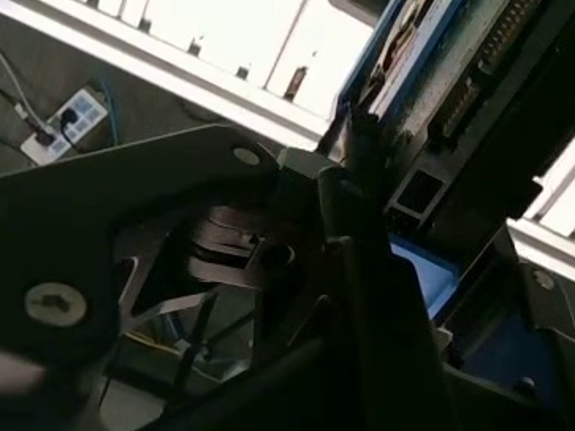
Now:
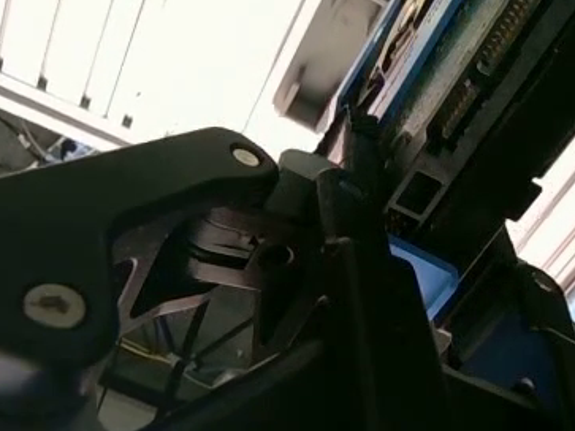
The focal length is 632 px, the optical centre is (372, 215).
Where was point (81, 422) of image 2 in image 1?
on the gripper
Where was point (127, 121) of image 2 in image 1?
[145, 24]
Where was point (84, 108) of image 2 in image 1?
[93, 7]
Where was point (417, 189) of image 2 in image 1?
moved
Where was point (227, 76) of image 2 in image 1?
out of view
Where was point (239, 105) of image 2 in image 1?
[285, 3]
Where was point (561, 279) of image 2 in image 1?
out of view
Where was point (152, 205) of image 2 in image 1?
on the gripper
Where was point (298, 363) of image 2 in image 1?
on the gripper
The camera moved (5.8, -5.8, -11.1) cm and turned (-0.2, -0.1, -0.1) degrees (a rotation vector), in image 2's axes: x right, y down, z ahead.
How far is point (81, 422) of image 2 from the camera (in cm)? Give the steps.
In image 1: it moves with the camera, so can't triangulate
Depth by eye ≈ 6.9 cm
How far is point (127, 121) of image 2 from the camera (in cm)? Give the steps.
In image 1: (145, 24)
Lens distortion: small
Without the rotation = (145, 24) rotated by (0.2, 0.1, 0.1) degrees = (146, 21)
Shift in y = 21 - 121 = -100 px
Pixels from centre = 21 - 215 = -194 px
Depth = (focal length · move down - pixels from centre · move ahead) / shift = (632 · (-5.8) - (-194) · (-11.1)) / (-100) = (-3665.6 - 2153.4) / (-100) = -5819 / (-100) = 58.2 cm
